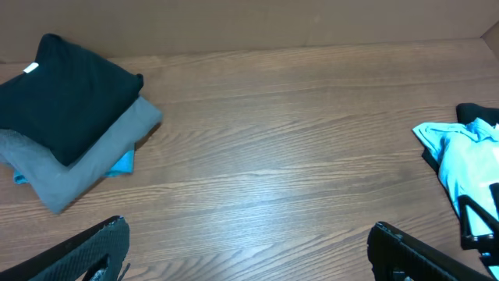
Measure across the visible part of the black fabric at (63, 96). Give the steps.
Actual span ~ 19.1 cm
Endpoints: (22, 73), (111, 124)
Span in pixels = sqrt((111 - 22)**2 + (124 - 73)**2) = 103 px
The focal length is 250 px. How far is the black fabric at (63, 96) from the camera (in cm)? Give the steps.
Depth = focal length * actual span / span in pixels = 250 * 19.1 / 103 = 46.4 cm
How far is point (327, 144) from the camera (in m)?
0.649
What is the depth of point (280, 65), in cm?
74.5
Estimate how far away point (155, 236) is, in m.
0.512
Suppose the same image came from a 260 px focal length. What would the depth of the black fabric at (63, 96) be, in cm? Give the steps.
Depth = focal length * actual span / span in pixels = 260 * 19.1 / 103 = 48.2 cm
